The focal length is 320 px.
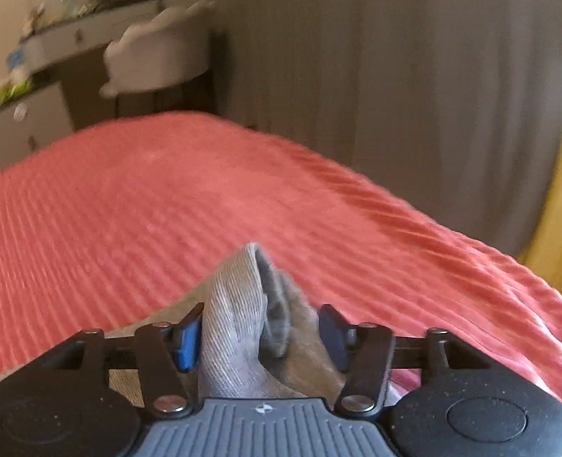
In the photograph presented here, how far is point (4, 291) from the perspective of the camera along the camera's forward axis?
0.203 m

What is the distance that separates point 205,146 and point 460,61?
674 millimetres

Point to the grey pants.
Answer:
(236,323)

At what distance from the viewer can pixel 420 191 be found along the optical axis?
0.892 m

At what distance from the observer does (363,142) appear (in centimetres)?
97.4

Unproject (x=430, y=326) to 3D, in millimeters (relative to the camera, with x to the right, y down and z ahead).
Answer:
(97, 62, 182)

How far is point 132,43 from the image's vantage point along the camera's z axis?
0.924 meters

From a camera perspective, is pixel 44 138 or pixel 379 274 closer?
pixel 379 274

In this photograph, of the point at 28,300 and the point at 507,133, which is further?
the point at 507,133

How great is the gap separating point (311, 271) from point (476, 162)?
72.8 cm

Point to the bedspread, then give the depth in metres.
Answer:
[131, 202], 0.285 metres

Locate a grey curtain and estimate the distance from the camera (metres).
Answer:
[387,75], 0.789 metres

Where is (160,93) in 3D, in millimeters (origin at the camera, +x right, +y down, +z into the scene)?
(-577, -659, 1369)

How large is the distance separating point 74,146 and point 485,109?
0.880m

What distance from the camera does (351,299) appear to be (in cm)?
20.3

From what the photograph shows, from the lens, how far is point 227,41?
4.087 feet

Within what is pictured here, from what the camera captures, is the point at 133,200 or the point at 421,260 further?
the point at 133,200

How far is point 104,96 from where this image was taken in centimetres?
114.2

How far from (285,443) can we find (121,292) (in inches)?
7.73

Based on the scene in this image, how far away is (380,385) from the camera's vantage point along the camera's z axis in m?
0.063
